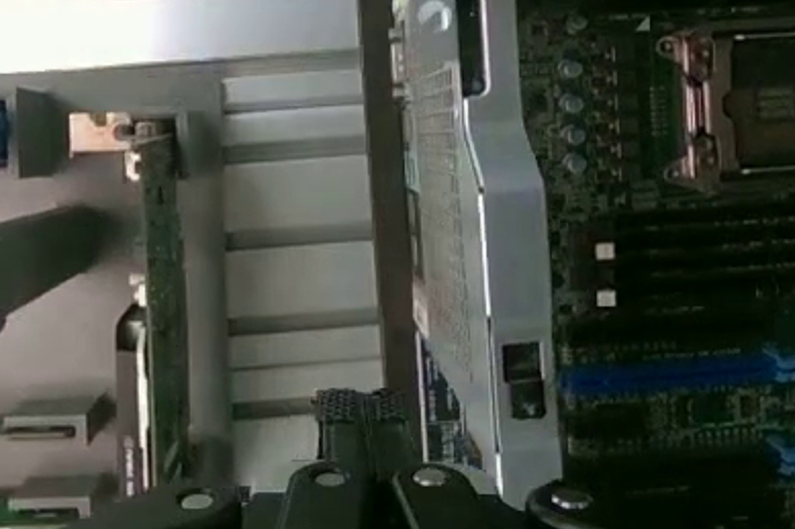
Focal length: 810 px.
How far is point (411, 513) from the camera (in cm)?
9.9
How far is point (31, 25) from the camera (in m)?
0.368
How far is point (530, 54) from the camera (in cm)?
35.4
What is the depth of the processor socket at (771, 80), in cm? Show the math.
Actual size ~ 6.8 cm
Edges: (766, 19), (779, 171)
Apparent size = sqrt((779 - 766)**2 + (171 - 19)**2) = 153 px
Distance = focal length * actual size / apparent size = 810 * 6.8 / 153 = 36.0 cm
